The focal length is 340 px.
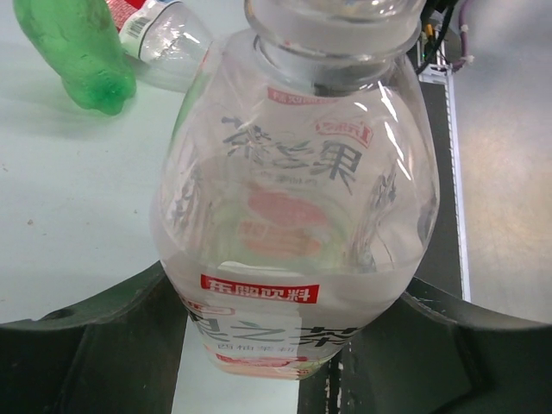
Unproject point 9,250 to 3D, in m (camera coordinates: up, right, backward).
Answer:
(-0.034, -0.226, -0.280)

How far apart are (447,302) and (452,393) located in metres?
0.023

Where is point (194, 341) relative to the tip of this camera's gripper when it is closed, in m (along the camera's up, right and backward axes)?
(-0.092, -0.069, -0.131)

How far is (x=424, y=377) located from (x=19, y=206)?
13.43 inches

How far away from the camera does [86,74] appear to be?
27.0 centimetres

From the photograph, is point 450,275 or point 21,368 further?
point 450,275

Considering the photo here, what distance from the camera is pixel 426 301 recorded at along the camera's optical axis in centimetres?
8.6

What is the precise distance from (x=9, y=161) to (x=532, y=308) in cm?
51.5

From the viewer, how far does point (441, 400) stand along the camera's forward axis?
0.073 metres

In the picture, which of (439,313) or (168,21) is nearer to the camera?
(439,313)

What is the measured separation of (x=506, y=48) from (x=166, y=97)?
434mm

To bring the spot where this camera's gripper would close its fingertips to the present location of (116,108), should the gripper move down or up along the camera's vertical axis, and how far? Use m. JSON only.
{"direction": "up", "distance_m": 0.115}

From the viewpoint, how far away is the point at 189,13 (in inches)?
13.11

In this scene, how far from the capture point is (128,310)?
0.080 m

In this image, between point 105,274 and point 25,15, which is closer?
point 25,15

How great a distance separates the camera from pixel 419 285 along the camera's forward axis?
0.319 feet

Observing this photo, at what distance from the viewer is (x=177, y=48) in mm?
336

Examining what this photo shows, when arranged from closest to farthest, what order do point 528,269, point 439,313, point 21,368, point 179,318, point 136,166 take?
point 21,368 < point 439,313 < point 179,318 < point 136,166 < point 528,269

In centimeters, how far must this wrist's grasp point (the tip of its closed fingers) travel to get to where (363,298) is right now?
6.3

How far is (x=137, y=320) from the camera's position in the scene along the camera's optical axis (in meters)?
0.086

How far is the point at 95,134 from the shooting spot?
12.69 inches

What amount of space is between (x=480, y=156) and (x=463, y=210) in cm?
7.3

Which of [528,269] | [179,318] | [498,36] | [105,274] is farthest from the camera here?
[498,36]

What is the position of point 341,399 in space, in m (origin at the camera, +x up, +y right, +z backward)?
(-0.160, 0.053, -0.282)

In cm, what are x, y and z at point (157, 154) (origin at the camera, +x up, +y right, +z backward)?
(5.3, -11.8, -32.5)

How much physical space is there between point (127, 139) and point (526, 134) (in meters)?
0.447

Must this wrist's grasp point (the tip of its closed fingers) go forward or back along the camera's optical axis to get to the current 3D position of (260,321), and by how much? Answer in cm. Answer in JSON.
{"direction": "back", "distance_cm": 4.9}
